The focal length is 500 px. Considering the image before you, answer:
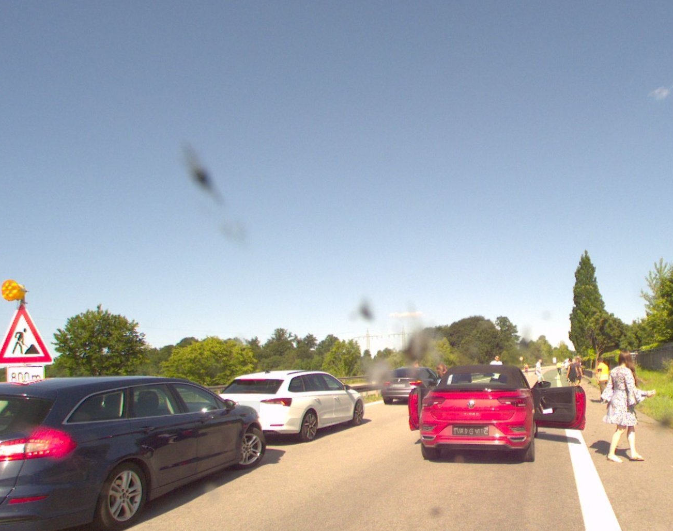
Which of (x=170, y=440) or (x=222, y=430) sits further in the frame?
(x=222, y=430)

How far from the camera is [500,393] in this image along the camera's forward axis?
271 inches

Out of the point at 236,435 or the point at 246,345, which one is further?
the point at 246,345

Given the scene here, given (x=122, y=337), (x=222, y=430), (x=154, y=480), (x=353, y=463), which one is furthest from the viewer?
(x=122, y=337)

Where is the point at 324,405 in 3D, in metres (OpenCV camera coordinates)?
(-0.24, 3.01, 10.89)

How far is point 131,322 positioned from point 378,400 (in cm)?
2630

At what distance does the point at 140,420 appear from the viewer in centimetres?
562

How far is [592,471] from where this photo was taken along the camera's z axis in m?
5.94

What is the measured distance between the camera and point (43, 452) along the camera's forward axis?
454cm

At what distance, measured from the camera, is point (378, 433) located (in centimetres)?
1077

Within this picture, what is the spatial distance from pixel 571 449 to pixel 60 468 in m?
7.07

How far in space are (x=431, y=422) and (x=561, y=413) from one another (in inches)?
113

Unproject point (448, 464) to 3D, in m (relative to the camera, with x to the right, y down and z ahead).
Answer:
(1.63, 2.87, 6.88)

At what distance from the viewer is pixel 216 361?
50385mm

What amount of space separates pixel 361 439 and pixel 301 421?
4.22ft

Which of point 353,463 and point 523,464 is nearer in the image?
point 523,464

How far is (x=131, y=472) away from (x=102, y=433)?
54cm

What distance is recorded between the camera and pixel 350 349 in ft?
258

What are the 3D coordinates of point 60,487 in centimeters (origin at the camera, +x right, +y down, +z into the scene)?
(-227, 186, 451)

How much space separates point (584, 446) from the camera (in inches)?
308

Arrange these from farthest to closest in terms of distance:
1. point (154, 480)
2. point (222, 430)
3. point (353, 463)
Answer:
point (353, 463)
point (222, 430)
point (154, 480)

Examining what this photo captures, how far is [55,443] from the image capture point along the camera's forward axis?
4.61m

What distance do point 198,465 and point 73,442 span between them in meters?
1.99
